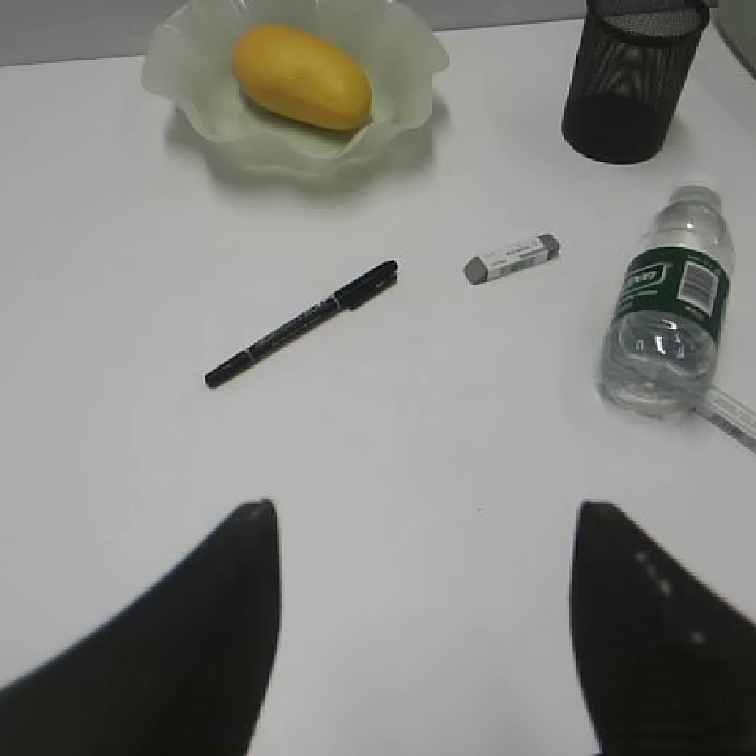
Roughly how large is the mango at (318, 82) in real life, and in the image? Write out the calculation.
Physical size ≈ 11.0 cm
Edges: (233, 51), (370, 102)
Size in the image = √((370 - 233)² + (102 - 51)²) = 146 px
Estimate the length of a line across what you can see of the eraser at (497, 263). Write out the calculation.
Physical size ≈ 6.7 cm
Edges: (465, 275), (558, 243)
Size in the image = √((558 - 465)² + (275 - 243)²) = 98 px
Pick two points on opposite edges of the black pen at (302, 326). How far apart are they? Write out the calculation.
Physical size ≈ 14.0 cm
Edges: (207, 385), (397, 268)
Size in the image = √((397 - 207)² + (385 - 268)²) = 223 px
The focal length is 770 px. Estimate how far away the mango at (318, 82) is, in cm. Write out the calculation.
Depth = focal length × physical size / size in the image = 770 × 11.0 / 146 = 58.0 cm
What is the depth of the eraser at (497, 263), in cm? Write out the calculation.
Depth = focal length × physical size / size in the image = 770 × 6.7 / 98 = 52.6 cm
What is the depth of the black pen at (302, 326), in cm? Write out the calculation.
Depth = focal length × physical size / size in the image = 770 × 14.0 / 223 = 48.3 cm
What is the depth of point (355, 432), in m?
0.43
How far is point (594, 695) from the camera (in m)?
0.11
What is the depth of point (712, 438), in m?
0.43
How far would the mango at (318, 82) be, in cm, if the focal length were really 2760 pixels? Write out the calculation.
Depth = focal length × physical size / size in the image = 2760 × 11.0 / 146 = 207.9 cm
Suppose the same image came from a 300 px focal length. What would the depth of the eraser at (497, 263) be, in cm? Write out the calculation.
Depth = focal length × physical size / size in the image = 300 × 6.7 / 98 = 20.5 cm
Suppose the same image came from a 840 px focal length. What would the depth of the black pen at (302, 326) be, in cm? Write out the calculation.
Depth = focal length × physical size / size in the image = 840 × 14.0 / 223 = 52.7 cm
